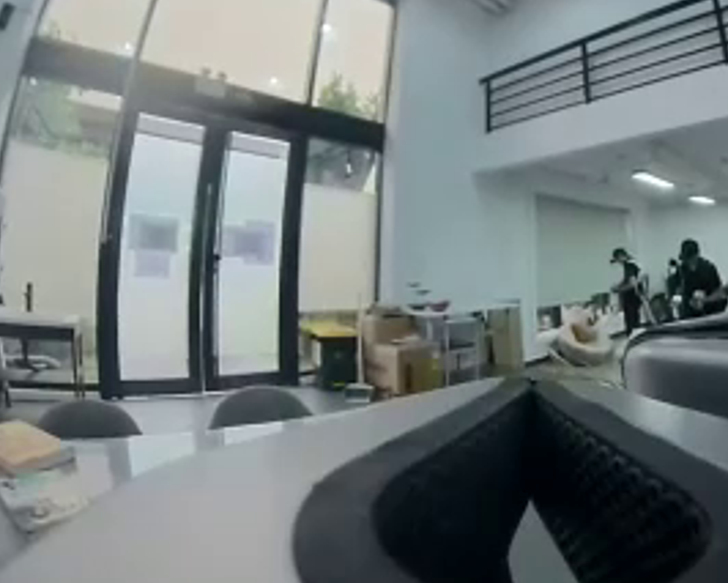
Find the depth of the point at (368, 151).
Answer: About 479cm
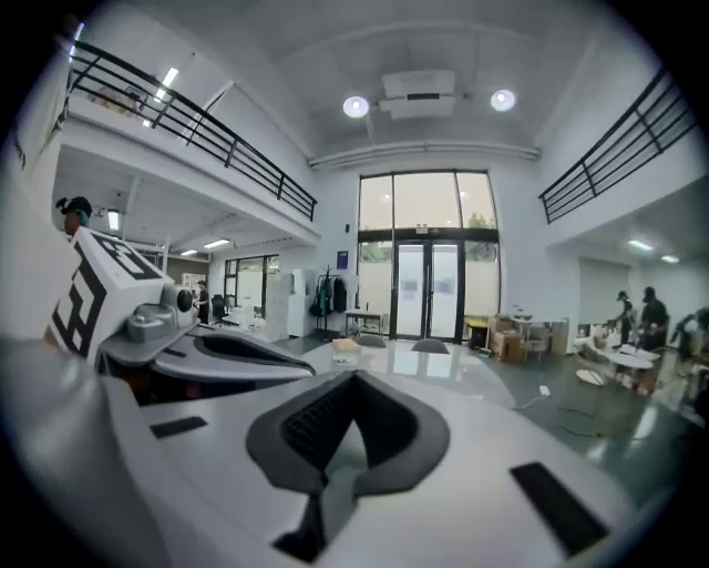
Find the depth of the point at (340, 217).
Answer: About 439cm
